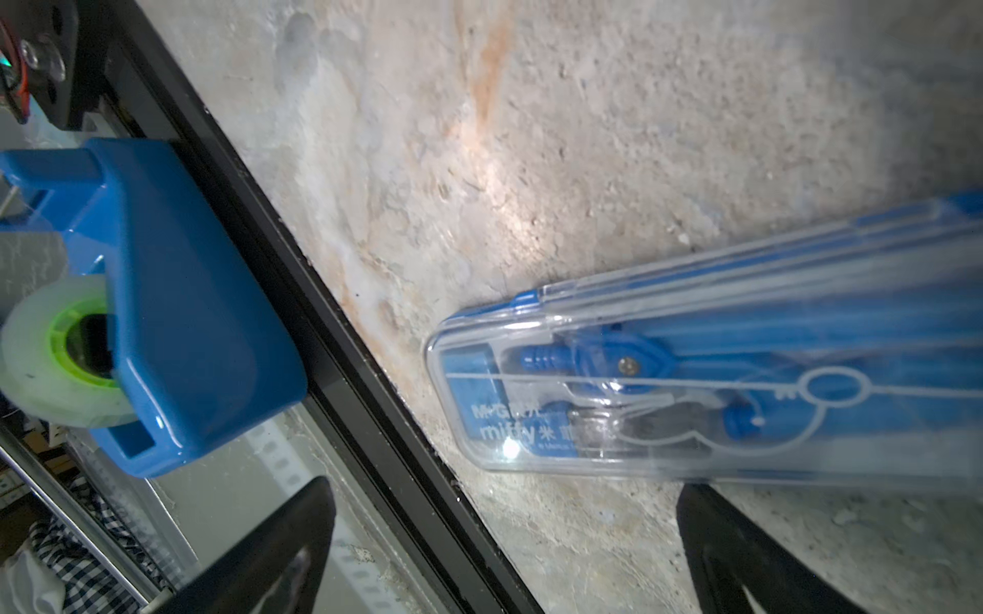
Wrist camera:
Q: Could you work out how far sideways the hand must move to line up with the blue tape dispenser at (159, 297)?
a: left by 121 mm
b: right by 121 mm
A: a
Q: After a 30 mm push forward along its pointing axis, is the end effector still shy of the blue tape dispenser at (159, 297)?
a: No
b: Yes
A: b
